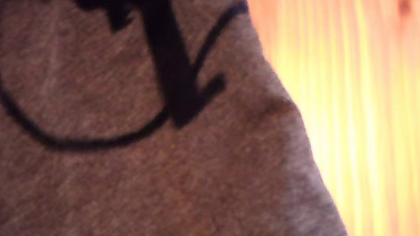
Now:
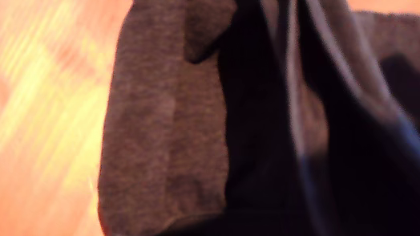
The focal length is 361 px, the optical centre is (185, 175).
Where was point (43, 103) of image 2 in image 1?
out of view
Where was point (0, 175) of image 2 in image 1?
out of view
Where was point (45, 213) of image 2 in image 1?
out of view
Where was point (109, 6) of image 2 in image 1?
out of view
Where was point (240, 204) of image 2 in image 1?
out of view
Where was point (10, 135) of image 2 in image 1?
out of view
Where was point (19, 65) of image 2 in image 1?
out of view
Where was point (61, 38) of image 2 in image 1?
out of view
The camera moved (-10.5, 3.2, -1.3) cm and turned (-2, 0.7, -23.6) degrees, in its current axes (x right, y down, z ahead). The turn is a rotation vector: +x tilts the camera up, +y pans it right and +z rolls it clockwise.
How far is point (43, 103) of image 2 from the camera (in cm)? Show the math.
In image 1: out of view, so can't triangulate
Estimated depth ~ 14.8 cm
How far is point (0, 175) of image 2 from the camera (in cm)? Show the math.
In image 1: out of view, so can't triangulate
Estimated depth ~ 14.4 cm
